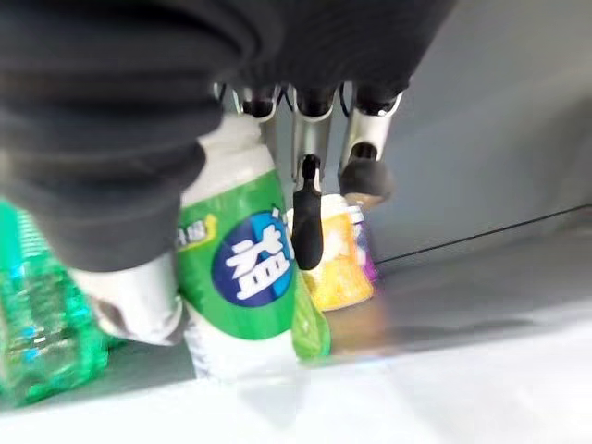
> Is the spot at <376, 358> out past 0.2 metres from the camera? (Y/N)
N
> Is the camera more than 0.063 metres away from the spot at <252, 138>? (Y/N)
Y
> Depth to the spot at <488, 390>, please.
~0.078 metres
